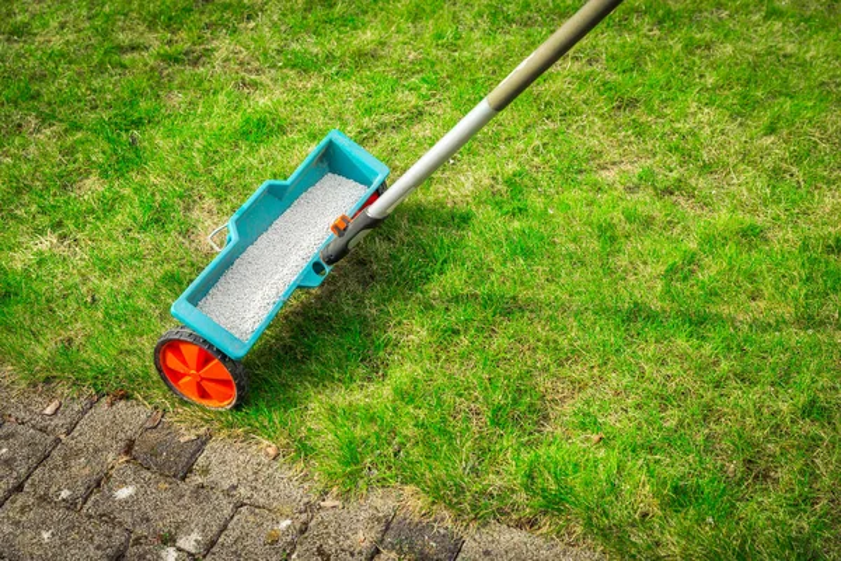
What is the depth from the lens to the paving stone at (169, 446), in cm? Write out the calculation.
Edge pixels: (136, 438), (195, 461)
Physical size across the line of sight ≈ 25.6 cm
Size in the image = √((195 - 136)² + (461 - 438)²) = 63 px
Focal length ≈ 720 px
Distance from the camera = focal length × physical size / size in the image = 720 × 25.6 / 63 = 292.6 cm
